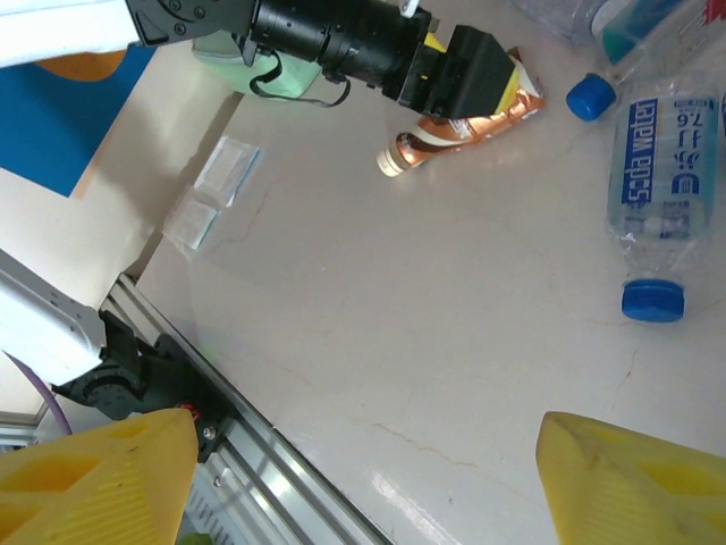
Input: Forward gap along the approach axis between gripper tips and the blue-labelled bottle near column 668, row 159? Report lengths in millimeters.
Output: 206
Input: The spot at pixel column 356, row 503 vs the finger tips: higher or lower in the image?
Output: lower
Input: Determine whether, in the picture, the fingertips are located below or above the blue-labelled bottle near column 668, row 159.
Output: below
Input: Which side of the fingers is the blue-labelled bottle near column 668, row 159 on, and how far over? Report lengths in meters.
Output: right: 0.185
